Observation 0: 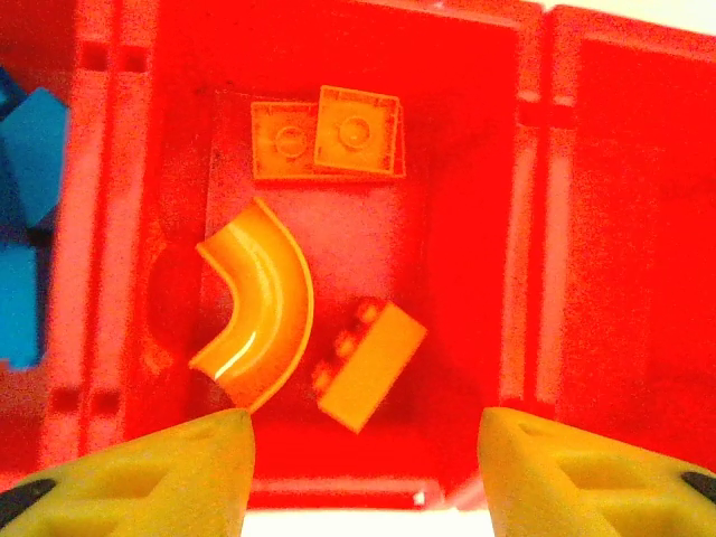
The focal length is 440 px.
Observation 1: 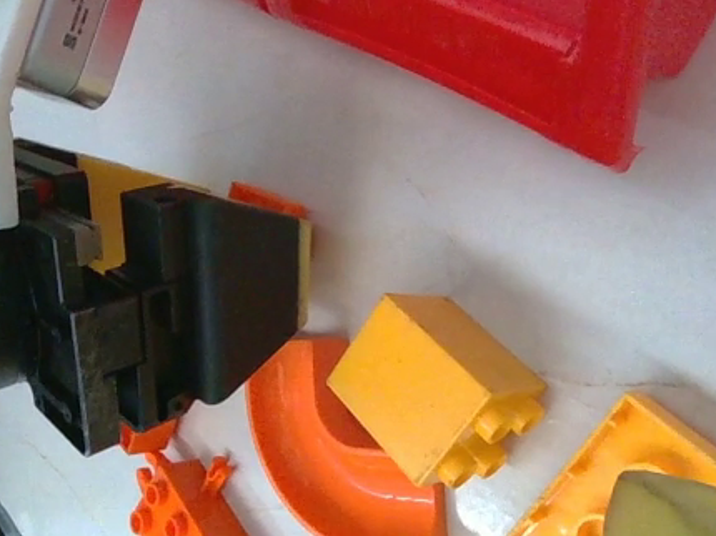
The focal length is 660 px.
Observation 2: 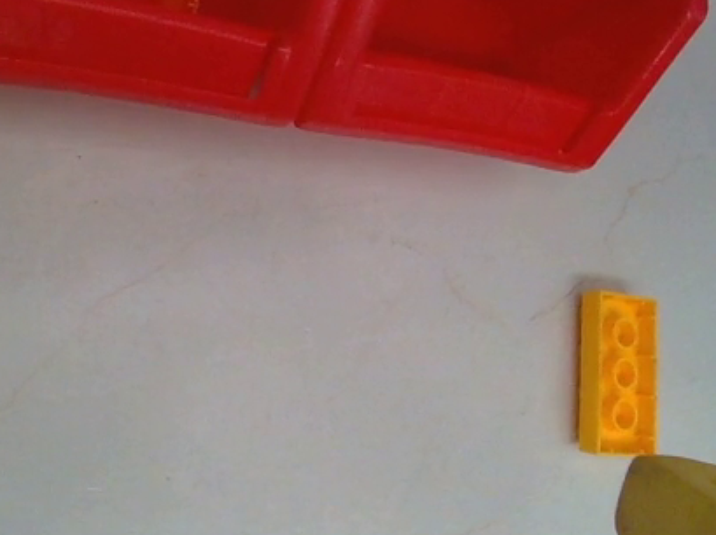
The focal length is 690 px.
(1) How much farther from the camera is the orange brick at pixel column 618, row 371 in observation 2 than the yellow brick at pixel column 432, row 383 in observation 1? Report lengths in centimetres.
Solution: 12.2 cm
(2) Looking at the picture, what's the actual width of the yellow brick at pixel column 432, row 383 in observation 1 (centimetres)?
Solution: 4.9 cm
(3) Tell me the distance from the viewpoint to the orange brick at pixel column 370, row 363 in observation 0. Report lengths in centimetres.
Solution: 16.7 cm
